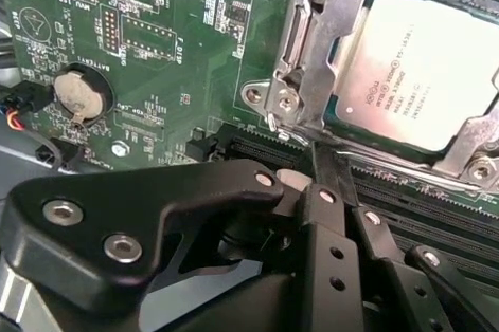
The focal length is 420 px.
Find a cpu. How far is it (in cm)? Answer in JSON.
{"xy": [439, 65], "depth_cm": 12.2}
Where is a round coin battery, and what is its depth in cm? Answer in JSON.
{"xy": [82, 95], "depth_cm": 16.1}
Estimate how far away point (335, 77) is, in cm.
13.2
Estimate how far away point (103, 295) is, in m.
0.065
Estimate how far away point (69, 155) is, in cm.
18.8
